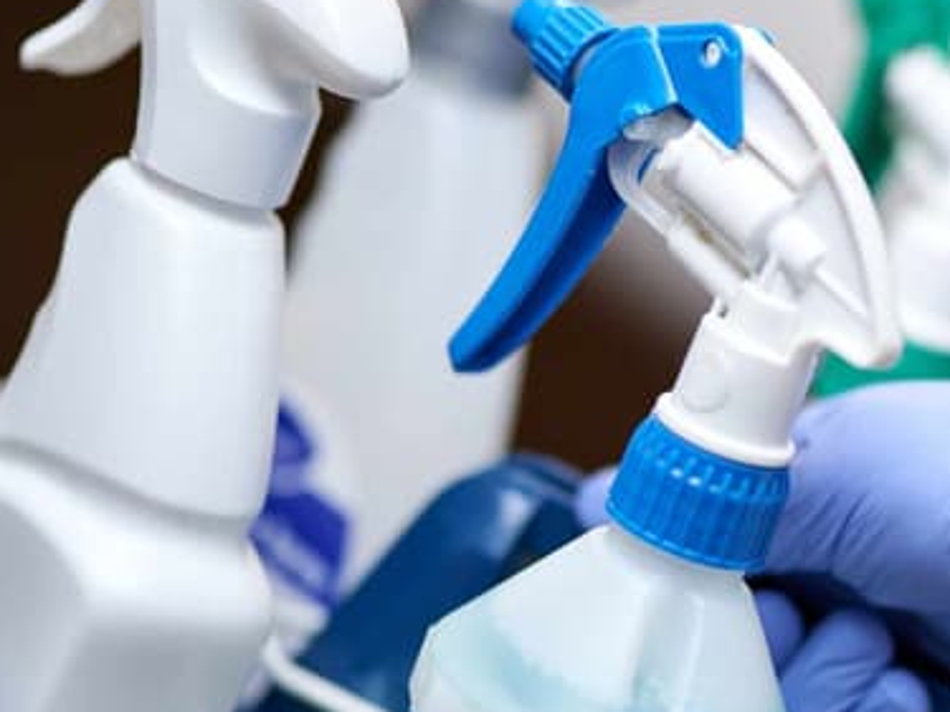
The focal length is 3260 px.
the blue trigger handle at x=581, y=168 distance to camera: 69 cm
camera depth of the white spray nozzle at x=708, y=214: 68 cm
the spray bottle at x=946, y=153 → the white spray nozzle at x=708, y=214 length: 34 cm
greater camera distance (the white plastic trigger lever at x=89, y=26, the spray bottle at x=946, y=153): The spray bottle
line length the white plastic trigger lever at x=89, y=26 to the blue trigger handle at x=581, y=168: 13 cm
front-most of the point at x=454, y=92, the point at x=209, y=401: The point at x=209, y=401
